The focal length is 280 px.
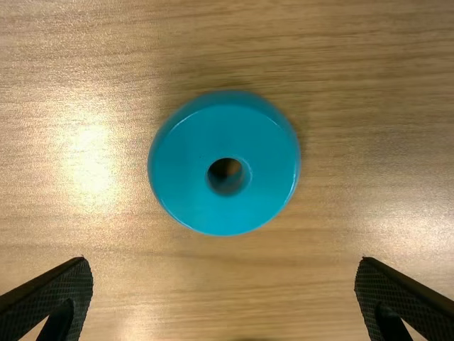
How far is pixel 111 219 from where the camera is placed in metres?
0.137

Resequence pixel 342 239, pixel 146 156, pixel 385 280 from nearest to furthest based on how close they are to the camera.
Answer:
pixel 385 280 → pixel 146 156 → pixel 342 239

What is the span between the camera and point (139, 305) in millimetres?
162

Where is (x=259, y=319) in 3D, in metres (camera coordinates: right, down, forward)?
(0.023, 0.092, 0.171)

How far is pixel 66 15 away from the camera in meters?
0.100

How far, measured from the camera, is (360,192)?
136 mm

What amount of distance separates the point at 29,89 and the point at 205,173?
0.079 meters

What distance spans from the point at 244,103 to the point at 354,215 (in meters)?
0.088

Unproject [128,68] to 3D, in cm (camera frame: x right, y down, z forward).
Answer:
(-3.7, -4.1, 10.8)

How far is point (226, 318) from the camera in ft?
0.557

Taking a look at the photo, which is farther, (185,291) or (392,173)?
(185,291)

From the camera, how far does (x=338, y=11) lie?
0.103m

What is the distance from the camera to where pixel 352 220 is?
143mm

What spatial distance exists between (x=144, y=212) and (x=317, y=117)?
0.304 ft

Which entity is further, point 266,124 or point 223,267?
point 223,267

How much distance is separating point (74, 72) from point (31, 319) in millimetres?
87

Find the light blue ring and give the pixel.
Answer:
(225, 163)

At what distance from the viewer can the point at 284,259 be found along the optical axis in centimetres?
15.2
